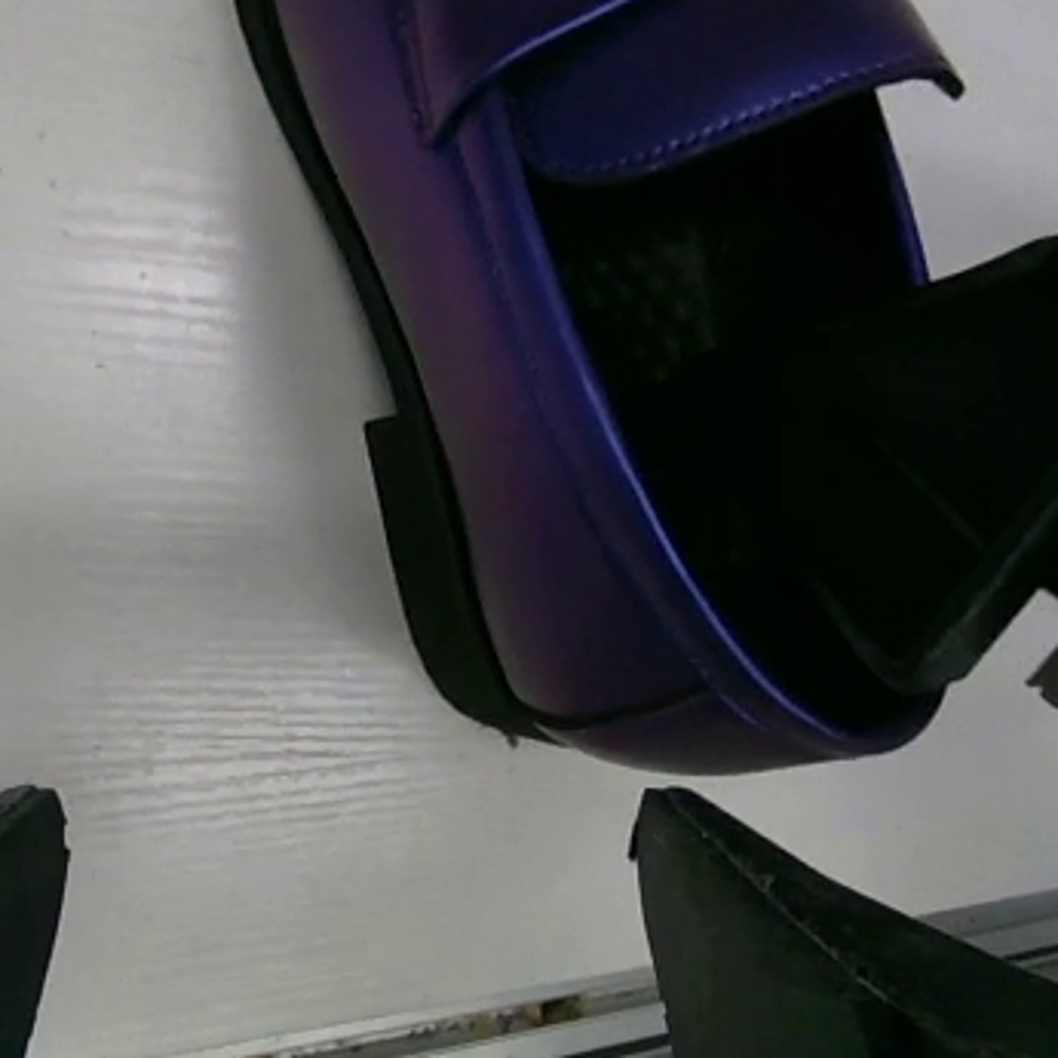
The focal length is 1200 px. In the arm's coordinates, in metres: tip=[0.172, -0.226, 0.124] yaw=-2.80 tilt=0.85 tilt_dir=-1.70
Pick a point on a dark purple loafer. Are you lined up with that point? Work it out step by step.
Dark purple loafer: at (593, 151)
Spot straight below the gripper: (117, 686)
Offset right in the picture ≈ 0.062 m
Offset up in the picture ≈ 0.094 m
Picture right, in the arm's axes = (cos(yaw), sin(yaw)) = (cos(-2.80), sin(-2.80)) = (-0.942, -0.335)
Picture up, in the arm's axes = (-sin(yaw), cos(yaw)) = (0.335, -0.942)
Move = offset right × picture right + offset up × picture up = 0.062 × (-0.942, -0.335) + 0.094 × (0.335, -0.942) = (-0.027, -0.109) m
Target = tip + move = (0.172, -0.226) + (-0.027, -0.109) = (0.145, -0.335) m
Distance to move = √((-0.027)² + (-0.109)²) = 0.112 m
Lined up (within 0.02 m)? 0.112 ≥ 0.02, so no
